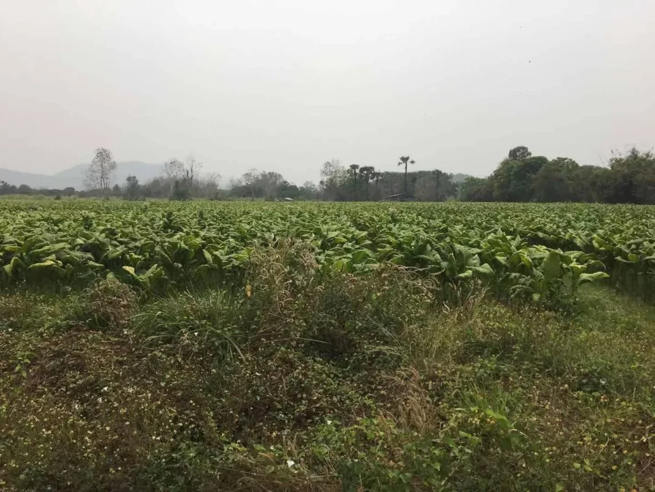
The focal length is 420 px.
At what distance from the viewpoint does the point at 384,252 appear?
5.86 m

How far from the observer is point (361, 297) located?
411 cm

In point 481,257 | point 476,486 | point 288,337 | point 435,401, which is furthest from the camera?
point 481,257

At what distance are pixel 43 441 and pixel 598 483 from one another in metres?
3.19

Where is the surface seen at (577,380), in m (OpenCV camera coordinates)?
(1.97, 1.06, 3.33)

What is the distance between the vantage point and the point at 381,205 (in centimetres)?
3703

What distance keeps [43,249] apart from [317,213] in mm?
11970

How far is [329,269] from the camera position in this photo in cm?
485

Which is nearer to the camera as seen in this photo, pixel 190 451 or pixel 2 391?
pixel 190 451

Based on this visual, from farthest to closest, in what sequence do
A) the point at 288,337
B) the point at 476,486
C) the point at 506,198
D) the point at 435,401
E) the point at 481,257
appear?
the point at 506,198
the point at 481,257
the point at 288,337
the point at 435,401
the point at 476,486

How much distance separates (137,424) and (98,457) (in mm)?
325

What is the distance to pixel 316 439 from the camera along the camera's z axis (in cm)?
265

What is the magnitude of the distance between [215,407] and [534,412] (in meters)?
2.20

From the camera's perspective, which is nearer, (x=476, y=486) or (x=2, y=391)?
(x=476, y=486)

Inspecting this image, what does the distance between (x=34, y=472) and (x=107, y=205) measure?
3036 cm

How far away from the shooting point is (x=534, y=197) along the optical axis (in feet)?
190

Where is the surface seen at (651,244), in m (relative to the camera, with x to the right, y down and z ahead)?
(5.22, -0.03, 6.84)

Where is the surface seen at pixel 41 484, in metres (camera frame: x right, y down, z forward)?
(-1.56, 1.30, 2.32)

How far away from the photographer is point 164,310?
4133mm

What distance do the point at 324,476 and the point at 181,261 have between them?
402 centimetres

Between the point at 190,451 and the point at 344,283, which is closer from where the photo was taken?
the point at 190,451

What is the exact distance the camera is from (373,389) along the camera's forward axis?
3.36 m

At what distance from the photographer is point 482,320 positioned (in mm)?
4281
